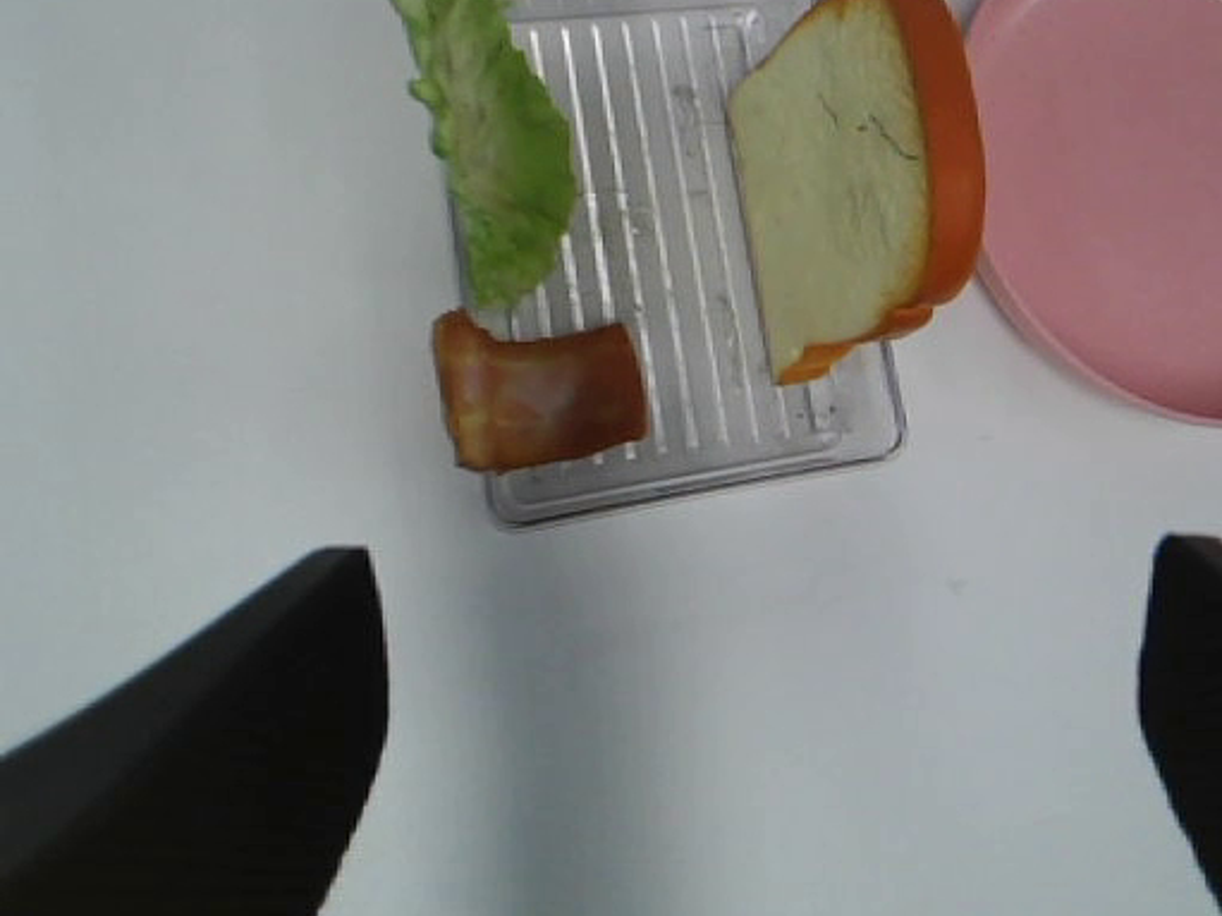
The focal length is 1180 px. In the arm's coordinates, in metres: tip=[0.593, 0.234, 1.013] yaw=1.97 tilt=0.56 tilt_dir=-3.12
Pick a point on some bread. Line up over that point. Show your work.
Bread: at (857, 149)
Where the gripper would land: (547, 532)
Error right in the image ≈ 0.076 m
Error up in the image ≈ 0.112 m
Image right, in the arm's axes = (cos(yaw), sin(yaw)) = (cos(1.97), sin(1.97)) = (-0.389, 0.921)
Image up, in the arm's axes = (-sin(yaw), cos(yaw)) = (-0.921, -0.389)
Move = error right × image right + error up × image up = 0.076 × (-0.389, 0.921) + 0.112 × (-0.921, -0.389) = (-0.133, 0.026) m
Target = tip + move = (0.593, 0.234) + (-0.133, 0.026) = (0.460, 0.260) m
Distance to move = √((-0.133)² + 0.026²) = 0.136 m
Already lined up (within 0.02 m)? 0.136 ≥ 0.02, so no
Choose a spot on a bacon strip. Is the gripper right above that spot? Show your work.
Bacon strip: at (551, 400)
Where the gripper would land: (547, 532)
Error right in the image ≈ -0.001 m
Error up in the image ≈ 0.044 m
Image right, in the arm's axes = (cos(yaw), sin(yaw)) = (cos(1.97), sin(1.97)) = (-0.389, 0.921)
Image up, in the arm's axes = (-sin(yaw), cos(yaw)) = (-0.921, -0.389)
Move = error right × image right + error up × image up = -0.001 × (-0.389, 0.921) + 0.044 × (-0.921, -0.389) = (-0.040, -0.018) m
Target = tip + move = (0.593, 0.234) + (-0.040, -0.018) = (0.553, 0.216) m
Distance to move = √((-0.040)² + (-0.018)²) = 0.044 m
Lined up (within 0.02 m)? 0.044 ≥ 0.02, so no
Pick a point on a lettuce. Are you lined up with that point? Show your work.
Lettuce: at (496, 125)
Where the gripper would land: (547, 532)
Error right in the image ≈ -0.024 m
Error up in the image ≈ 0.136 m
Image right, in the arm's axes = (cos(yaw), sin(yaw)) = (cos(1.97), sin(1.97)) = (-0.389, 0.921)
Image up, in the arm's axes = (-sin(yaw), cos(yaw)) = (-0.921, -0.389)
Move = error right × image right + error up × image up = -0.024 × (-0.389, 0.921) + 0.136 × (-0.921, -0.389) = (-0.116, -0.075) m
Target = tip + move = (0.593, 0.234) + (-0.116, -0.075) = (0.477, 0.159) m
Distance to move = √((-0.116)² + (-0.075)²) = 0.138 m
Lined up (within 0.02 m)? 0.138 ≥ 0.02, so no
